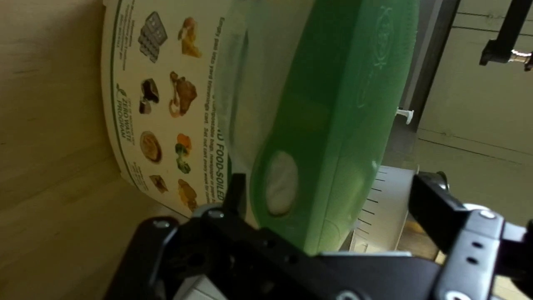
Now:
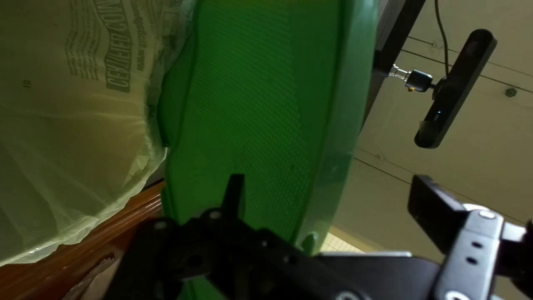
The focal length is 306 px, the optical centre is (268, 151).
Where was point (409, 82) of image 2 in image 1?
[529, 64]
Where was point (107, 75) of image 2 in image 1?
hidden
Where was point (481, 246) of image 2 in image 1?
on the gripper
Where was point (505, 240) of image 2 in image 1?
on the gripper
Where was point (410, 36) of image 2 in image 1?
[463, 12]
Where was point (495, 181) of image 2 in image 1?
out of view
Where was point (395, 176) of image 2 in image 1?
[465, 149]
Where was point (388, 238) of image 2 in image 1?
hidden
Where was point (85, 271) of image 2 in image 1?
hidden
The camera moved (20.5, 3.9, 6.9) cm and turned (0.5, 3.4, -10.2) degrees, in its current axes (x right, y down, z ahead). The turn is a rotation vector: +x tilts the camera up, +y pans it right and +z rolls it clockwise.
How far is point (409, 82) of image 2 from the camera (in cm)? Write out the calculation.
In image 1: (529, 64)
Lens distortion: small
Without the rotation = (529, 64) rotated by (-0.5, -3.4, 10.2) degrees = (509, 115)
Shift in x = 509 - 409 = 100 px
Pixels from centre = 509 - 268 = 241 px
Depth = (focal length × move right - pixels from centre × move ahead) / shift = (306 × 20.5 - 241 × 6.9) / 100 = (6273 - 1662.9) / 100 = 4610.1 / 100 = 46.1 cm
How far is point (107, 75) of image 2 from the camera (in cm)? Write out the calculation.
In image 1: hidden, so can't triangulate
Depth ≈ 24.8 cm
